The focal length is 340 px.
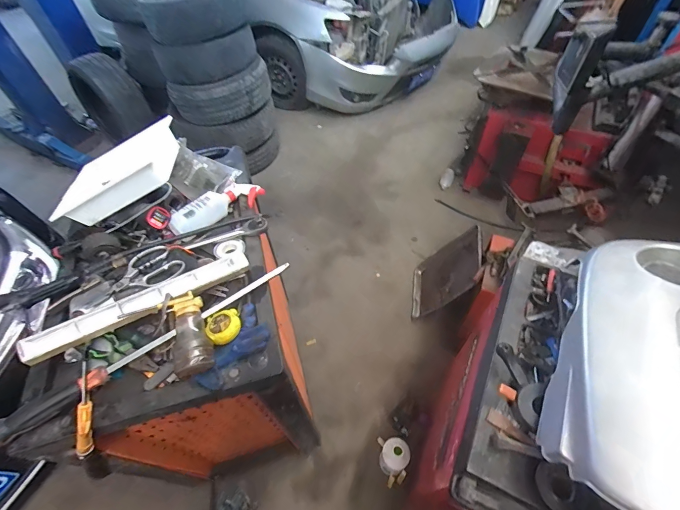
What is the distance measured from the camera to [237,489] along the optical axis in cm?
128.6

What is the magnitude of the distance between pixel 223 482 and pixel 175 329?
3.159 ft

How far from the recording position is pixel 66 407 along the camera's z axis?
0.57 m

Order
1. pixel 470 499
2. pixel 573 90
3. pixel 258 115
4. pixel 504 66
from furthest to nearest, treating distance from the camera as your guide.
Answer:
pixel 258 115 > pixel 504 66 > pixel 573 90 > pixel 470 499

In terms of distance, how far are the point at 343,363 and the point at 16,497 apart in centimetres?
123.8

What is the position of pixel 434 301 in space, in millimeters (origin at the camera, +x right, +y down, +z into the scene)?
(468, 232, 1687)

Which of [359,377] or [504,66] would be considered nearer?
[359,377]

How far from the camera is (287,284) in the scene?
6.285ft

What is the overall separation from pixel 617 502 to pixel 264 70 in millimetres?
2346

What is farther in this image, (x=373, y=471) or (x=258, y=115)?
(x=258, y=115)

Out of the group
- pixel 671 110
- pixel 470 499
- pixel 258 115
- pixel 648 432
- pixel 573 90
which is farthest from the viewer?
pixel 258 115

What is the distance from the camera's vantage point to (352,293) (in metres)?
1.88

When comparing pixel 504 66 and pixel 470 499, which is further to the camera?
pixel 504 66

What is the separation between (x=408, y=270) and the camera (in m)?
1.94

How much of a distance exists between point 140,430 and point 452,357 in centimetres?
119.1

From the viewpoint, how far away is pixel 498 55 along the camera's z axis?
73.28 inches

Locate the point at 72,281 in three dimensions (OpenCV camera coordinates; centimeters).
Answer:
(-55.9, 5.5, 70.9)

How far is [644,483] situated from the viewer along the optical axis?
44.3cm

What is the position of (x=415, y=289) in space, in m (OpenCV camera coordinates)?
(0.408, 0.186, 1.848)

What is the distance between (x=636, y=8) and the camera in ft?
6.19

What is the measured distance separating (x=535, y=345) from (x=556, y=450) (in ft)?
0.90

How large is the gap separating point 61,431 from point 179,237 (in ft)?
1.36

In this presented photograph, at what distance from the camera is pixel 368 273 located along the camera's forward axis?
1929mm
